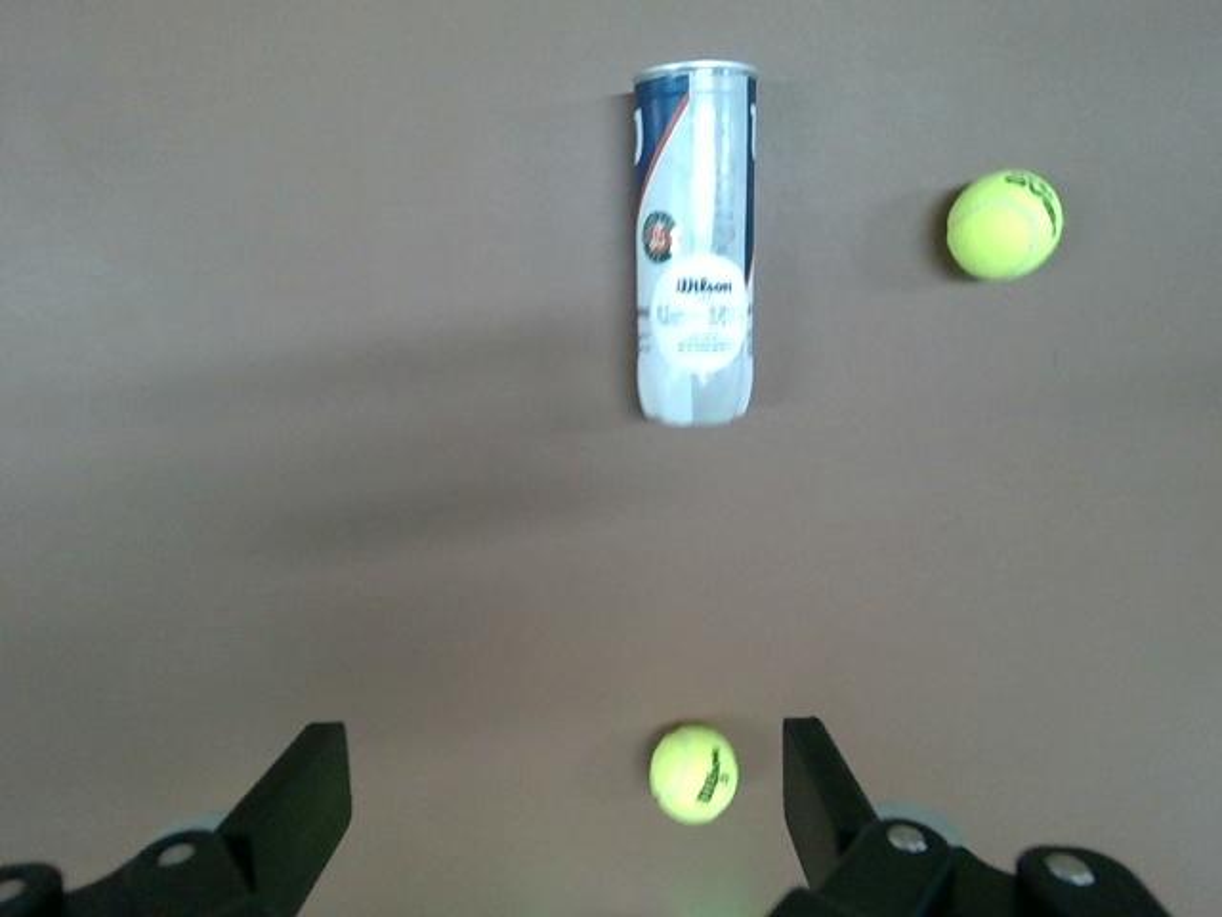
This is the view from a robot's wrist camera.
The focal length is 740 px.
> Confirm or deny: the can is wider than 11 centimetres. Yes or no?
No
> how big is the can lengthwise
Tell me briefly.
Estimated 21.1 centimetres.
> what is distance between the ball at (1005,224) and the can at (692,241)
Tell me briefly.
Straight line: 19.6 centimetres.
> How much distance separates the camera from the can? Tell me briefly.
About 44.0 centimetres from the camera.
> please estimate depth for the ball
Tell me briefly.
Around 45.2 centimetres.
